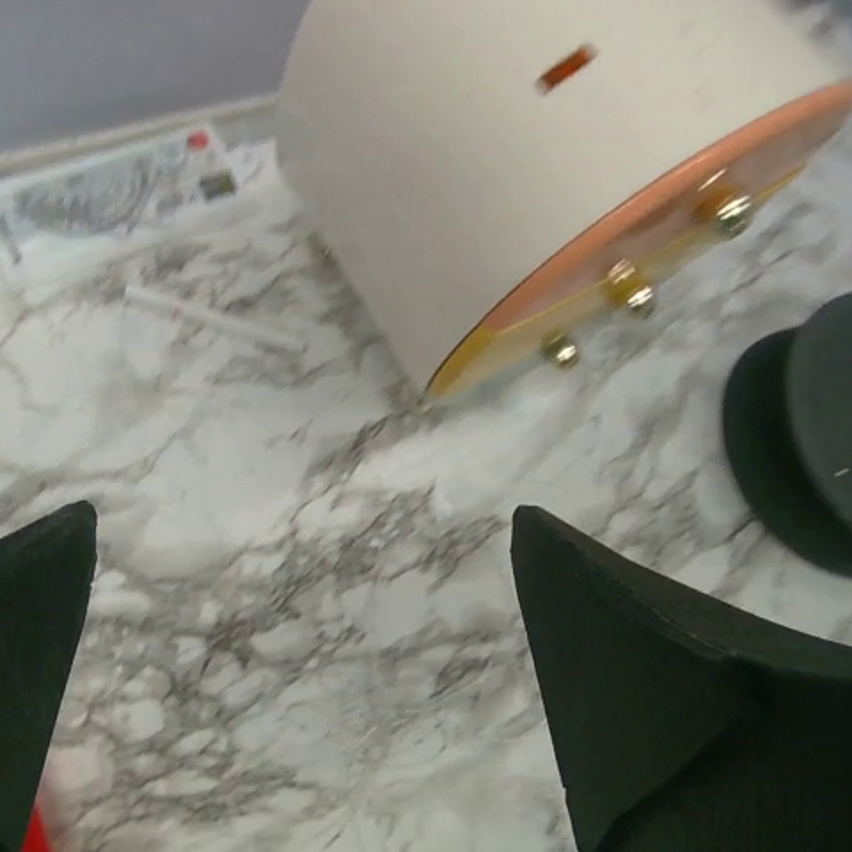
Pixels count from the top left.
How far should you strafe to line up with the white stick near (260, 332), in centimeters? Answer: 4.3 cm left
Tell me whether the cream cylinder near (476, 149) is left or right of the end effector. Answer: Right
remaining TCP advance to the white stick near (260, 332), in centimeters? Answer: 27.2 cm
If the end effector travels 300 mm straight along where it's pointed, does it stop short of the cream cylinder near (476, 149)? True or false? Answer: False
